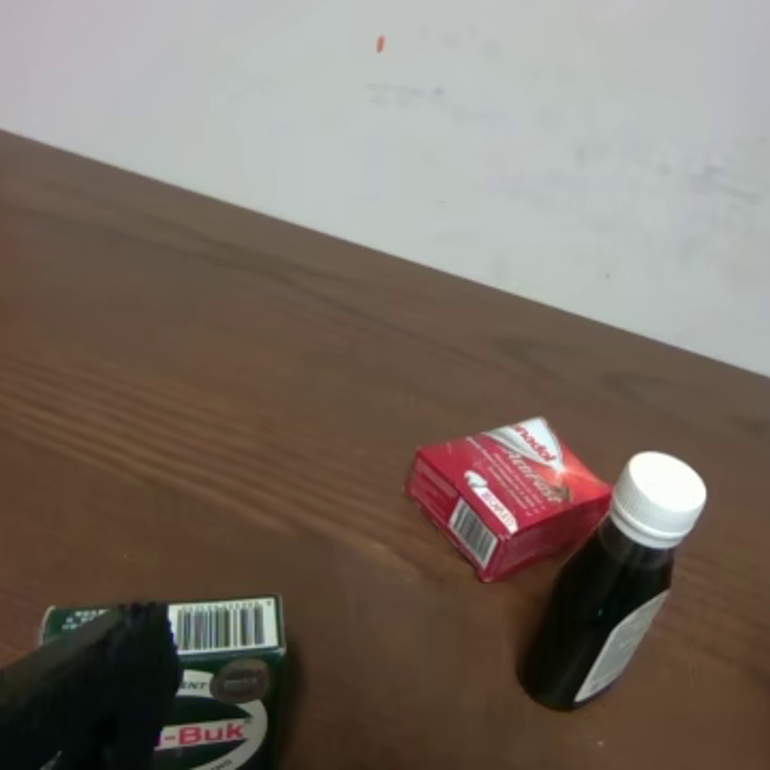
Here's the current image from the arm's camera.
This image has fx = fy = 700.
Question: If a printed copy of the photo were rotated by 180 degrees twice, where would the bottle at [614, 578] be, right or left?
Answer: Right.

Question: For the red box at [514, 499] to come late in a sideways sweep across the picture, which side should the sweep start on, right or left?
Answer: Left.

